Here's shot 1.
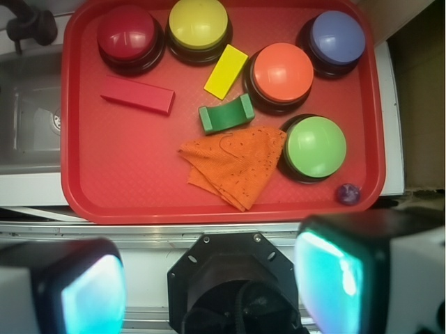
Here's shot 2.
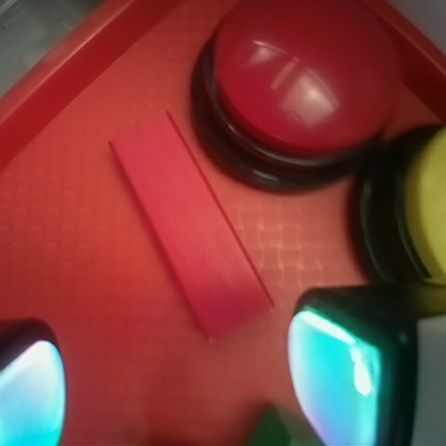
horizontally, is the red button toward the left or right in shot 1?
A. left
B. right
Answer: A.
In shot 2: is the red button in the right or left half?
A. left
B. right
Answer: B.
